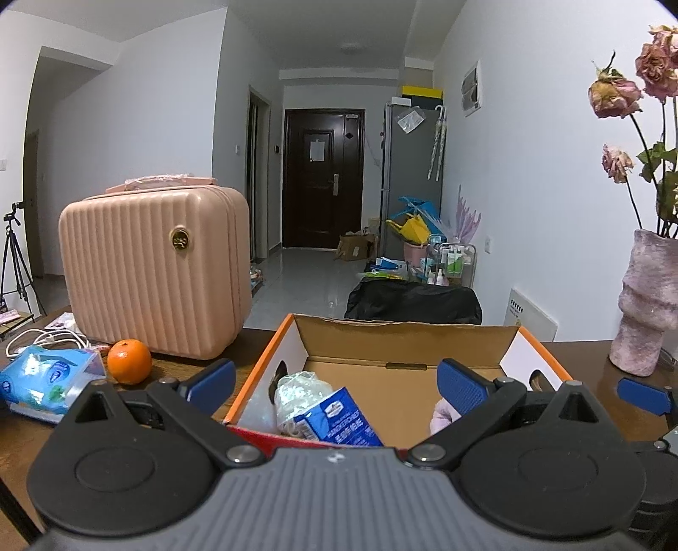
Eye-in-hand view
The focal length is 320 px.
**Question:** Is the pink ribbed case at (157, 271) more in the foreground than the open orange-edged cardboard box at (407, 335)? Answer in JSON.
**Answer:** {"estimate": true}

**Question:** Check whether the distance from the camera to the blue tissue pack at (335, 420) is below 0.6 m. Answer in JSON.
**Answer:** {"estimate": true}

**Question:** 0.36 m: is the surface at (564, 137) farther than that from the camera? Answer in JSON.
**Answer:** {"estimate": true}

**Question:** Which is farther from the spot the photo was taken from, the surface at (549, 178) or the surface at (294, 16)? Answer in JSON.
**Answer:** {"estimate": "surface at (294, 16)"}

**Question:** Who is nearer to the camera, the surface at (460, 106) or the surface at (377, 89)? Answer in JSON.
**Answer:** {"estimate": "surface at (460, 106)"}

**Question:** Find the depth of the surface at (171, 126). Measure in meters. Answer in JSON.
**Answer:** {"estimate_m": 2.27}

**Question:** From where this photo was taken, how far away is the surface at (287, 158)? Measure in meters. Answer in JSON.
**Answer:** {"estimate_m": 4.41}

**Question:** Using depth, how far is the pink ribbed case at (157, 271) from the blue tissue pack at (335, 420)? Measure in meters. Answer in JSON.
**Answer:** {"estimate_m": 0.29}

